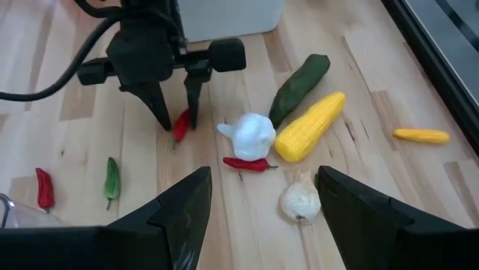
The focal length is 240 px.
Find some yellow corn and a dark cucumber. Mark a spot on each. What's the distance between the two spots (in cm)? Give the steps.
Yellow corn: pixel (310, 127), depth ≈ 28.6 cm
Dark cucumber: pixel (299, 87), depth ≈ 31.7 cm
Offset in the image plane ≈ 5.3 cm
Depth offset = 31.7 − 28.6 = 3.1 cm
Straight-line distance = √(offset in the image plane² + depth offset²) = √(5.3² + 3.1²) = 6.1 cm
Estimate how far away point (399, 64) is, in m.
0.371
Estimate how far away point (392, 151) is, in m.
0.308
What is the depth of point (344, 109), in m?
0.336
